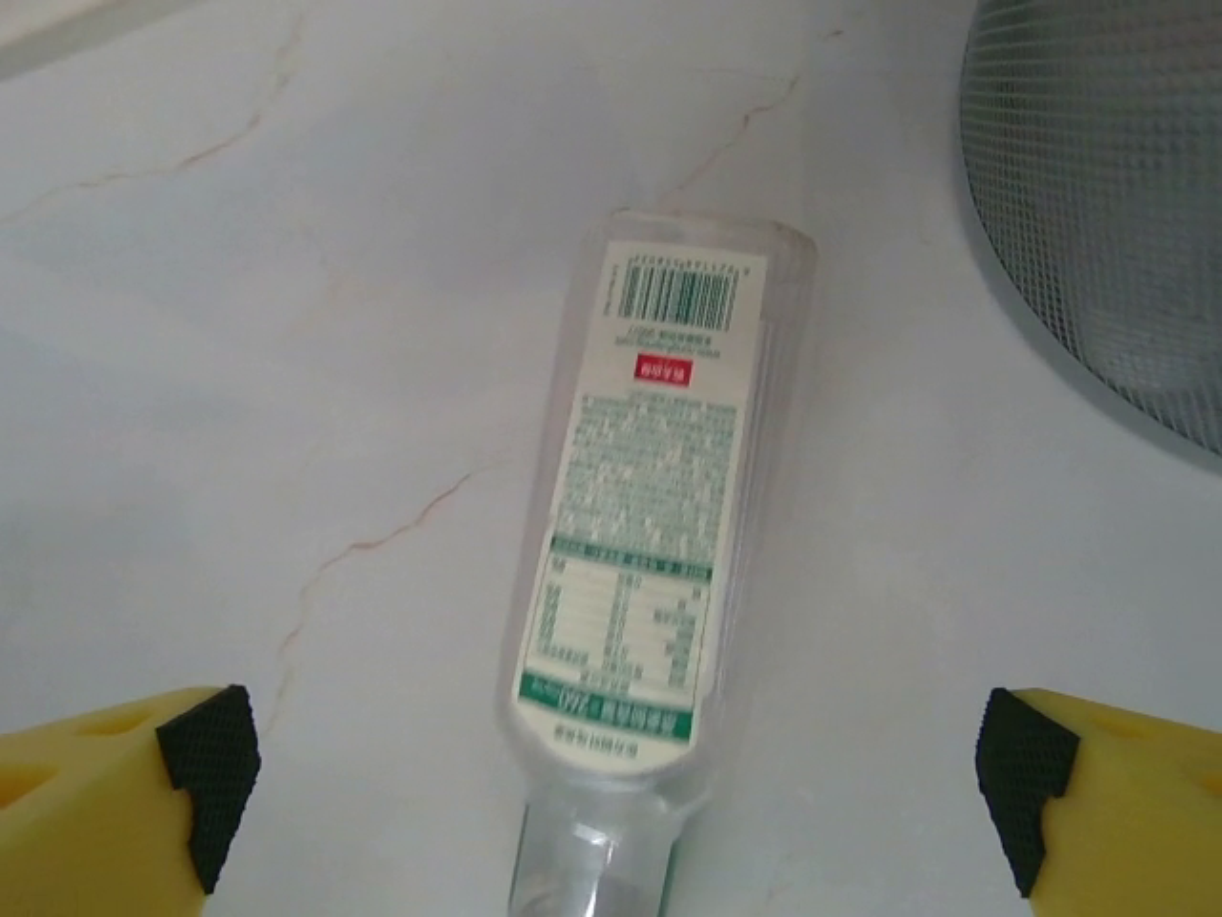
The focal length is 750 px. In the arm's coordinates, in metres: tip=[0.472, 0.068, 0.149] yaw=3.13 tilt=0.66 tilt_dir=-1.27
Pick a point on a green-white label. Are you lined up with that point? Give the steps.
Green-white label: pixel (617, 663)
Where the gripper would land if lowered vertically: (689, 664)
Gap right in the picture ≈ -0.015 m
Gap up in the picture ≈ 0.000 m
Picture right, in the arm's axes = (cos(yaw), sin(yaw)) = (cos(3.13), sin(3.13)) = (-1.000, 0.012)
Picture up, in the arm's axes = (-sin(yaw), cos(yaw)) = (-0.012, -1.000)
Move = gap right × picture right + gap up × picture up = -0.015 × (-1.000, 0.012) + 0.000 × (-0.012, -1.000) = (0.015, 0.000) m
New position = tip + move = (0.472, 0.068) + (0.015, 0.000) = (0.487, 0.068) m
Distance to move = √(0.015² + 0.000²) = 0.015 m
Lined up (within 0.02 m)? 0.015 < 0.02, so yes
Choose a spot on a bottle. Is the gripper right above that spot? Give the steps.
Bottle: pixel (684, 310)
Where the gripper would land if lowered vertically: (689, 664)
Gap right in the picture ≈ 0.000 m
Gap up in the picture ≈ 0.077 m
Picture right, in the arm's axes = (cos(yaw), sin(yaw)) = (cos(3.13), sin(3.13)) = (-1.000, 0.012)
Picture up, in the arm's axes = (-sin(yaw), cos(yaw)) = (-0.012, -1.000)
Move = gap right × picture right + gap up × picture up = 0.000 × (-1.000, 0.012) + 0.077 × (-0.012, -1.000) = (-0.001, -0.077) m
New position = tip + move = (0.472, 0.068) + (-0.001, -0.077) = (0.471, -0.009) m
Distance to move = √((-0.001)² + (-0.077)²) = 0.077 m
Lined up (within 0.02 m)? 0.077 ≥ 0.02, so no
